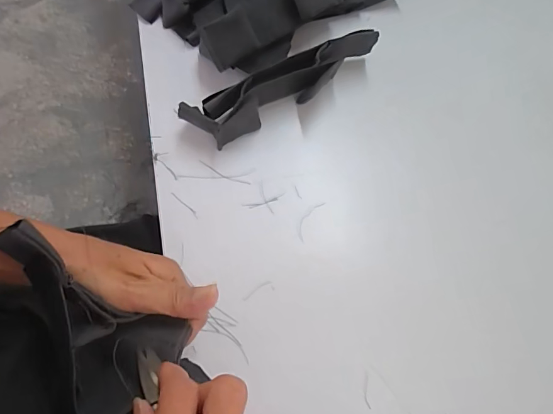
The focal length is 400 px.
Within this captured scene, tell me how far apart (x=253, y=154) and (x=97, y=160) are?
40.19 inches

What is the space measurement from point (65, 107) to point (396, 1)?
1226mm

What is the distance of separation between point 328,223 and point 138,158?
3.282ft

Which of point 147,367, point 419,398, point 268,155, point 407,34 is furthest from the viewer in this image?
point 407,34

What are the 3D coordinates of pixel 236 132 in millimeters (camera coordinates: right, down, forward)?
(-39, -73, 390)

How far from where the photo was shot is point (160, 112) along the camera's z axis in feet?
1.339

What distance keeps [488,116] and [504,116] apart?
18mm

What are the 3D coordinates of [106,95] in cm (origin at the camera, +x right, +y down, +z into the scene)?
(-59.1, -38.6, 134.2)

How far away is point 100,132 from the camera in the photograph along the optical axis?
1282 millimetres

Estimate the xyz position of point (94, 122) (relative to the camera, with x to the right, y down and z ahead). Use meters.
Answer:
(-0.608, -0.284, 1.295)

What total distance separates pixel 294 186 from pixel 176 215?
4.54 inches

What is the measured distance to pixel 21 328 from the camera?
0.308m

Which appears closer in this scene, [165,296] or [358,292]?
[165,296]

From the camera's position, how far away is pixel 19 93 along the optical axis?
1362 millimetres

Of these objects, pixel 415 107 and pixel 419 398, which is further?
pixel 415 107

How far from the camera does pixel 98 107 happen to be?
131.1 cm

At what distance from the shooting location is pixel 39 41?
145.4cm

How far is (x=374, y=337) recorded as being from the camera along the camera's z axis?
0.361 metres

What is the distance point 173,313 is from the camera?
243 mm

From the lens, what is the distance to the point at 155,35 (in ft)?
1.460

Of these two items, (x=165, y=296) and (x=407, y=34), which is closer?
(x=165, y=296)

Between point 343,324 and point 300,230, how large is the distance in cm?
8.9

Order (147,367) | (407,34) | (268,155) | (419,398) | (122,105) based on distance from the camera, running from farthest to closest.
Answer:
(122,105), (407,34), (268,155), (419,398), (147,367)
